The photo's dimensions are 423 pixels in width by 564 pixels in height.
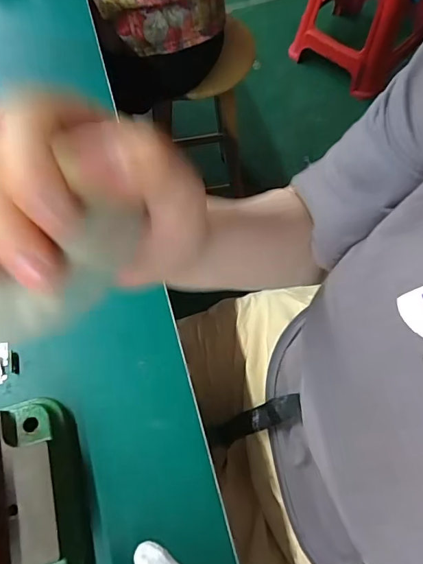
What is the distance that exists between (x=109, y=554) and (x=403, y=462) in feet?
0.85

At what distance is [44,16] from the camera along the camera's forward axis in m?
0.68

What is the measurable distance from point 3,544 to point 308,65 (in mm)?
1801

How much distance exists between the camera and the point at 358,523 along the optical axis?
0.26 meters

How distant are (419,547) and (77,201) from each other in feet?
0.77

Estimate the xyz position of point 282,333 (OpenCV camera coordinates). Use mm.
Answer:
(82, 58, 506)

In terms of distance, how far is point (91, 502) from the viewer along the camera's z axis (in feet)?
1.24

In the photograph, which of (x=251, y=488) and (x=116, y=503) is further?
(x=251, y=488)

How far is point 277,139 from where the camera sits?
1580 mm

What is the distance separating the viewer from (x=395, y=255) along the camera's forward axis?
0.24 metres

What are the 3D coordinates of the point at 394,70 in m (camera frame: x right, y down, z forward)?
(0.702, -0.813, 1.587)

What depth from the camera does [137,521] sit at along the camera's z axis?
0.39 meters

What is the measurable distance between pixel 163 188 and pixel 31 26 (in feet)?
2.44

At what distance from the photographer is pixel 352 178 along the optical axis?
0.28m

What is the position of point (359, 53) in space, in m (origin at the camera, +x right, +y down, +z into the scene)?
(0.527, -0.812, 1.462)

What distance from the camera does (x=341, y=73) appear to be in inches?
65.73

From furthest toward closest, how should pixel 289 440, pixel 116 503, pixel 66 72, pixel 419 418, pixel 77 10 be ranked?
pixel 66 72
pixel 77 10
pixel 289 440
pixel 116 503
pixel 419 418

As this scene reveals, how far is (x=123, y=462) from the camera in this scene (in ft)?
1.30

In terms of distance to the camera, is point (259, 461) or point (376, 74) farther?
point (376, 74)

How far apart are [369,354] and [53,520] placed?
0.891ft

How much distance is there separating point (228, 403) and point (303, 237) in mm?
326

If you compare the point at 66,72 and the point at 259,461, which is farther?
the point at 66,72

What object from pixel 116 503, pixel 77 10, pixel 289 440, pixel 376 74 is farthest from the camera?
pixel 376 74
